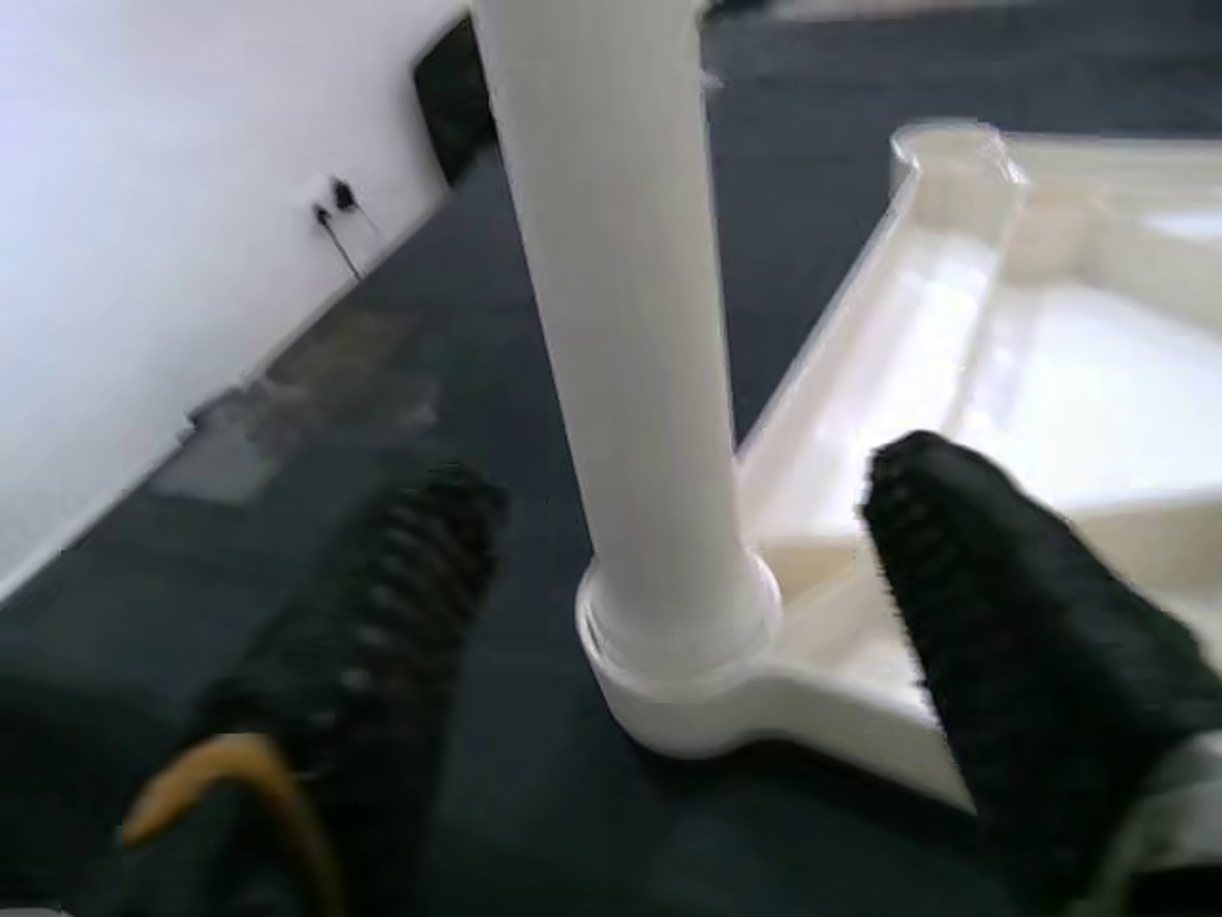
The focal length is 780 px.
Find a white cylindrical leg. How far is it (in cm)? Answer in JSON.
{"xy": [592, 77], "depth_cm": 12.4}
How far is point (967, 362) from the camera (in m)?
0.30
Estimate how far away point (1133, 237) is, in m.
0.30
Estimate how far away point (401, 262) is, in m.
0.49
